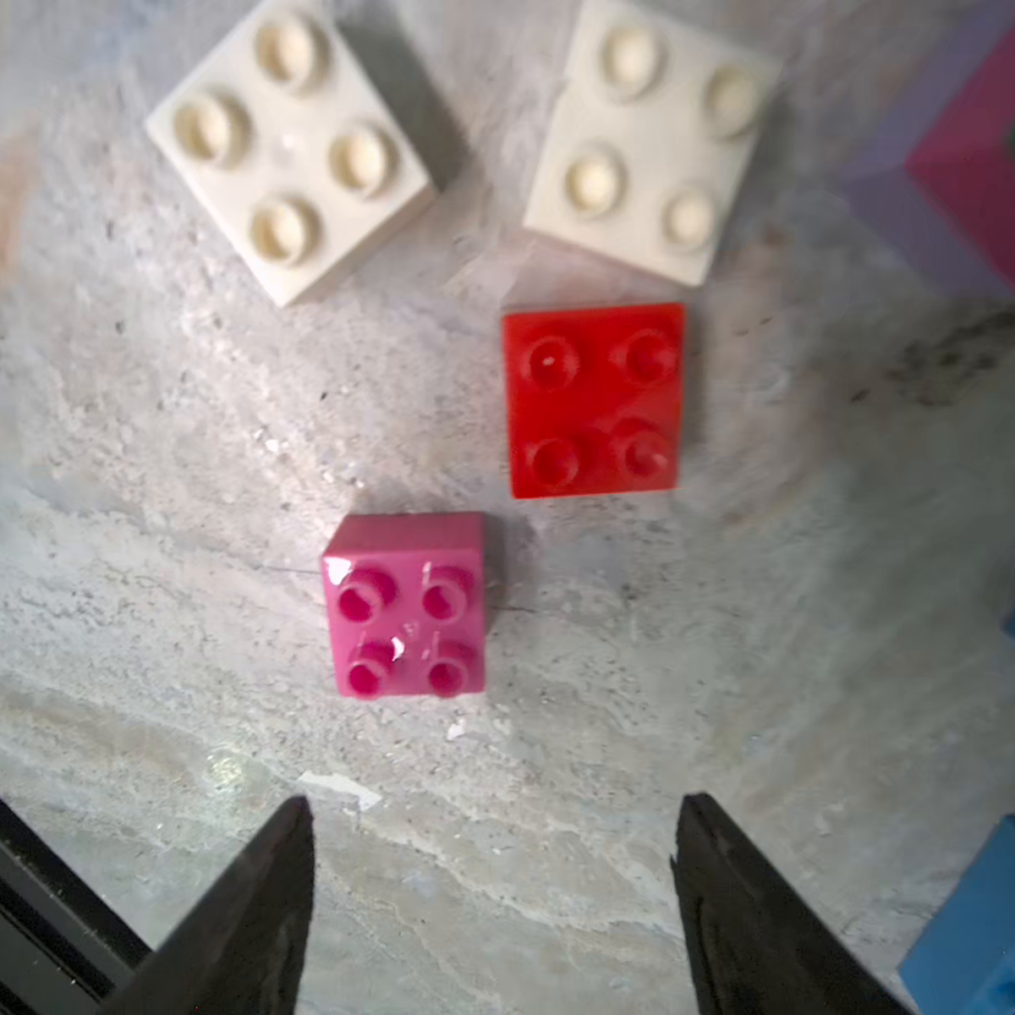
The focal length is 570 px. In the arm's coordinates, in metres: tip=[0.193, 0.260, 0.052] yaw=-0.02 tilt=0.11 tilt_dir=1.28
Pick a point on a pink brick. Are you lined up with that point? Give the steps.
Pink brick: at (406, 606)
Going straight down, the gripper lands at: (484, 646)
Gap right in the image ~ -0.015 m
Gap up in the image ~ 0.023 m
Image right, in the arm's axes = (cos(yaw), sin(yaw)) = (cos(-0.02), sin(-0.02)) = (1.000, -0.020)
Image up, in the arm's axes = (-sin(yaw), cos(yaw)) = (0.020, 1.000)
Move = gap right * image right + gap up * image up = -0.015 * (1.000, -0.020) + 0.023 * (0.020, 1.000) = (-0.015, 0.023) m
New position = tip + move = (0.193, 0.260) + (-0.015, 0.023) = (0.178, 0.283) m
Distance to move = sqrt((-0.015)**2 + 0.023**2) = 0.027 m
Lined up (within 0.02 m)? 0.027 >= 0.02, so no
